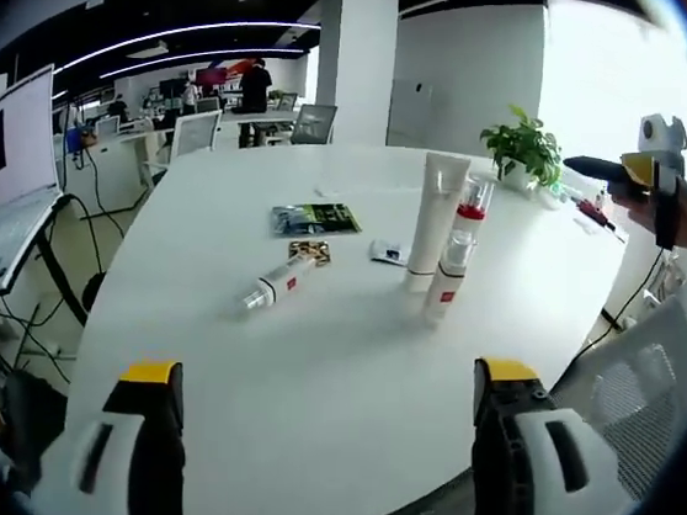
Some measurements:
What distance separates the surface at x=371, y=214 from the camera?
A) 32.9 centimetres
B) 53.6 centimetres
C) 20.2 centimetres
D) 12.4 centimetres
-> B) 53.6 centimetres
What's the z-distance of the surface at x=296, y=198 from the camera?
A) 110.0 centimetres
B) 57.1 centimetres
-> B) 57.1 centimetres
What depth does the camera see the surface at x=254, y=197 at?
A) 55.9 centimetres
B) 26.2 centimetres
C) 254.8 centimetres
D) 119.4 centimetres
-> A) 55.9 centimetres
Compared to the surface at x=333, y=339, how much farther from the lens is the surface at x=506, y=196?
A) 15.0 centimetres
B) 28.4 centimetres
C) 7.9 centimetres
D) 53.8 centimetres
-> D) 53.8 centimetres
